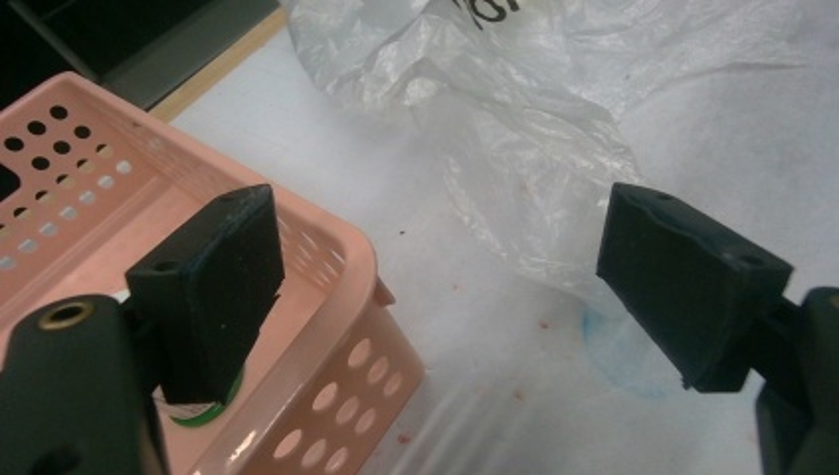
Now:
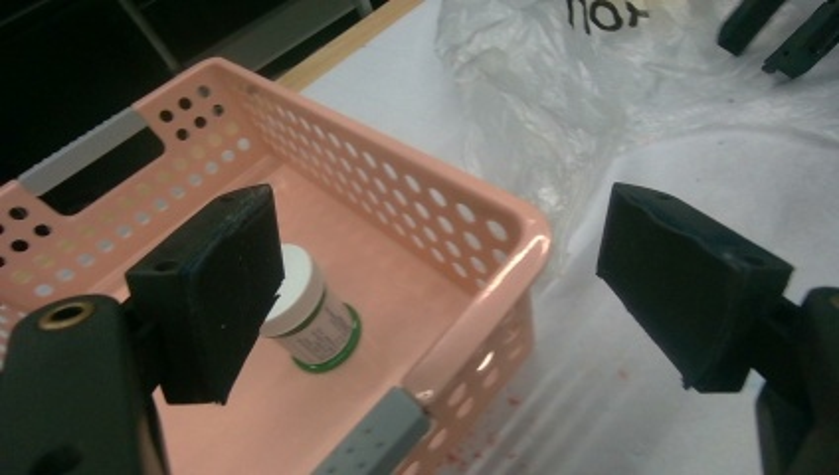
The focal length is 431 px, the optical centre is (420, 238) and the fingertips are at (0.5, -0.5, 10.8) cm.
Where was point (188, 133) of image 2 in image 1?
[49, 161]
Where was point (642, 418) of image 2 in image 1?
[537, 445]
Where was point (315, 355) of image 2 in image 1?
[186, 410]
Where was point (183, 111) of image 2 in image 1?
[35, 137]
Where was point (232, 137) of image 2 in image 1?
[107, 161]
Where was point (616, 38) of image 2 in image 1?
[508, 26]
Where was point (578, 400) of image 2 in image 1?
[472, 431]
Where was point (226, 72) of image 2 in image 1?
[81, 90]
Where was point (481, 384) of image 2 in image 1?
[354, 431]
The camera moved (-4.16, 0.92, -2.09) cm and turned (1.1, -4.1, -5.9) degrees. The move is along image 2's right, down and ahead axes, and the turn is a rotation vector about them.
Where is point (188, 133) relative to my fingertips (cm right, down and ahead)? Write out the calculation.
Match in image 1: (49, 161)
Lens distortion: small
Corrected for the turn = (49, 161) rotated by (-1.1, 4.1, 5.9) degrees = (110, 140)
Parallax in x = 110 − 188 = -78 px
Pixels from centre = 110 − 420 = -310 px
Depth = (focal length × move right − pixels from centre × move ahead) / parallax = (431 × (-4.16) − (-310) × (-2.09)) / (-78) = (-1792.96 − 647.9) / (-78) = -2440.86 / (-78) = 31.3 cm
Right of the camera = (x − centre x) × depth / focal length = (188 − 420) × 31.3 / 431 = -16.8 cm
Down from the camera = (y − centre y) × depth / focal length = (133 − 238) × 31.3 / 431 = -7.6 cm
From the fingertips = (right, down, depth) − fingertips = (-16.8, -7.6, 31.3) − (0.5, -0.5, 10.8) = (-17.3, -7.1, 20.5) cm
If I closed now, would that point be between the fingertips? no
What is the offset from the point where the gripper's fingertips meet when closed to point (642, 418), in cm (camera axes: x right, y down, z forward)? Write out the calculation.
Match in image 1: (537, 445)
Lens distortion: small
Corrected for the turn = (537, 445) rotated by (-1.1, 4.1, 5.9) degrees = (549, 473)
Parallax in x = 549 − 642 = -93 px
Pixels from centre = 549 − 420 = 129 px
Depth = (focal length × move right − pixels from centre × move ahead) / parallax = (431 × (-4.16) − 129 × (-2.09)) / (-93) = (-1792.96 − (-269.61)) / (-93) = -1523.35 / (-93) = 16.4 cm
Right of the camera = (x − centre x) × depth / focal length = (642 − 420) × 16.4 / 431 = 8.4 cm
Down from the camera = (y − centre y) × depth / focal length = (418 − 238) × 16.4 / 431 = 6.8 cm
From the fingertips = (right, down, depth) − fingertips = (8.4, 6.8, 16.4) − (0.5, -0.5, 10.8) = (7.9, 7.3, 5.6) cm
If I closed now, would that point be between the fingertips? no
